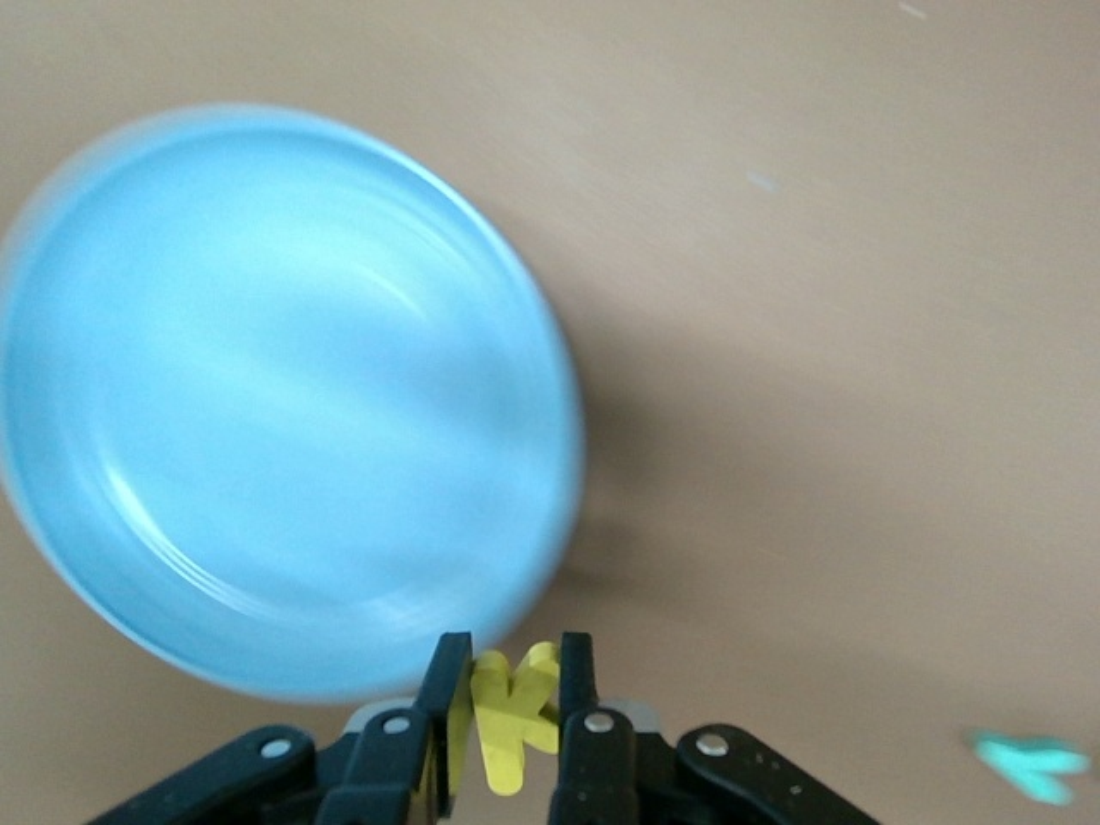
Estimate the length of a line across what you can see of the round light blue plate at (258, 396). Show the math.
Real size ≈ 20.0 cm
Edges: (292, 114), (292, 698)
Size in the image = 698 − 114 = 584 px
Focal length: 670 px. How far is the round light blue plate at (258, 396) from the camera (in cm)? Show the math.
Distance = focal length × real size ÷ size in the image = 670 × 20.0 ÷ 584 = 22.9 cm
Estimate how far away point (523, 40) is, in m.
0.210
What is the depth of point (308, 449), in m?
0.238
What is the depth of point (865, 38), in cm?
20.4
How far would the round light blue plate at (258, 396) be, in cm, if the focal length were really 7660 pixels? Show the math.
Distance = focal length × real size ÷ size in the image = 7660 × 20.0 ÷ 584 = 262.3 cm
